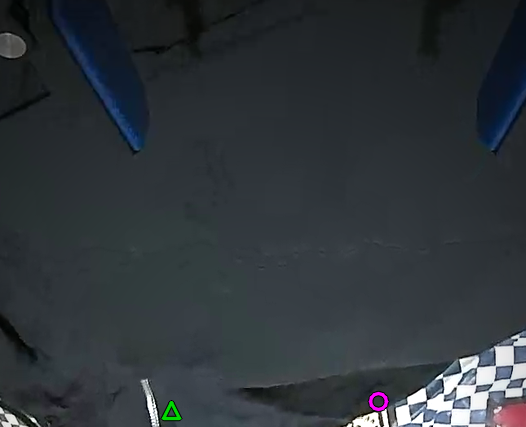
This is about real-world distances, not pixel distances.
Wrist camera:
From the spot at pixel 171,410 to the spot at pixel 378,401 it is 14cm.
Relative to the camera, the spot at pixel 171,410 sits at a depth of 31cm.
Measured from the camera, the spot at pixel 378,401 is 29cm away.
